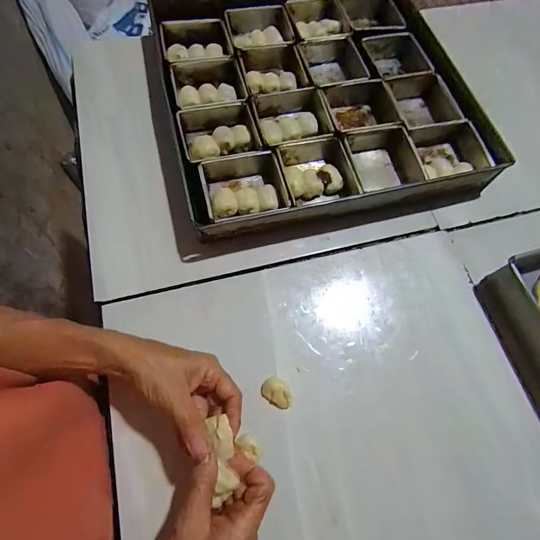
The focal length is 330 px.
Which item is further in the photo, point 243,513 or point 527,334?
point 527,334

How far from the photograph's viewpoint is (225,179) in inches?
19.57

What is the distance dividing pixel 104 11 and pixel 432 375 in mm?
1944

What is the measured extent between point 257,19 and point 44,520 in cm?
75.1

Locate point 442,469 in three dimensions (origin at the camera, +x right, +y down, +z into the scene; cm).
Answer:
(19.5, 22.5, 37.1)

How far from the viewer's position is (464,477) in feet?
1.198

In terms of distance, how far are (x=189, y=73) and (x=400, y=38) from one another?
38.1 centimetres

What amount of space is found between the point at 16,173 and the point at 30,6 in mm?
711

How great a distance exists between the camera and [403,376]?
41.1 centimetres

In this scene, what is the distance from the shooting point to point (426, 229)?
1.633 feet

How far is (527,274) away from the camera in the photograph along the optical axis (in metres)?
0.473

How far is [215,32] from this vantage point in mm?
612

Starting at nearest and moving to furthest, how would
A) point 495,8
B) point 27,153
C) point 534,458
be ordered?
point 534,458 → point 495,8 → point 27,153

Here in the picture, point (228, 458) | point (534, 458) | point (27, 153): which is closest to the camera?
point (228, 458)

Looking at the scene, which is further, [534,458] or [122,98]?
[122,98]

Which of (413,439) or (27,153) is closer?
(413,439)

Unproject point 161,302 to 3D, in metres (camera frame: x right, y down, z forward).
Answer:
(-0.144, 0.043, 0.435)

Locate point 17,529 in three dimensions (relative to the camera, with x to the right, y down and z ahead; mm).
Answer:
(-178, 183, 230)

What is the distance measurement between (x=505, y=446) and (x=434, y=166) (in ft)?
1.275

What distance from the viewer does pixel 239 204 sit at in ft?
1.507

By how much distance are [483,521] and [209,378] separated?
0.335 metres

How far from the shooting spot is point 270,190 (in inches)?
18.76

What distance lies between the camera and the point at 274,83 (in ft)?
1.840
